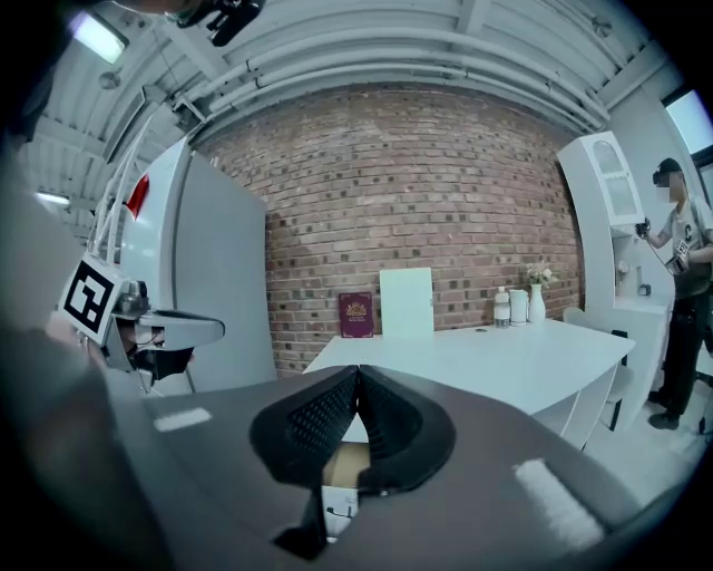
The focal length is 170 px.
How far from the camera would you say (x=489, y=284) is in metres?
0.774

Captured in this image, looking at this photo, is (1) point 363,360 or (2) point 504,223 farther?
(2) point 504,223

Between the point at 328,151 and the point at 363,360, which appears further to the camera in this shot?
the point at 328,151

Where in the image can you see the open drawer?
(340,464)

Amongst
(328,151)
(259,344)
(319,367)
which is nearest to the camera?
(319,367)

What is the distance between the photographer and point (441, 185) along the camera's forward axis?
31.16 inches

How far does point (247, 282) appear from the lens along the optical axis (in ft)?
2.246

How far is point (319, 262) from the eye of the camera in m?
0.866

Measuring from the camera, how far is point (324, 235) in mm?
861

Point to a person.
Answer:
(681, 268)

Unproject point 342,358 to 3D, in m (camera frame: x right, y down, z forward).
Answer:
(-0.062, 0.279, 0.584)

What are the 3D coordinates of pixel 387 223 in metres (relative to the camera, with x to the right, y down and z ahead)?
(0.141, -0.303, 0.827)

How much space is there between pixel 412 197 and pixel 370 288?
1.729 ft

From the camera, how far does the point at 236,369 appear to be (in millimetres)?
549

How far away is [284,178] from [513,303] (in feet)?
4.724

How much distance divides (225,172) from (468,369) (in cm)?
180.7

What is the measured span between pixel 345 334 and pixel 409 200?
762 mm

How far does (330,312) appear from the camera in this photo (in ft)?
2.828

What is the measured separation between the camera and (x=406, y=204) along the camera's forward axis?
2.674 feet
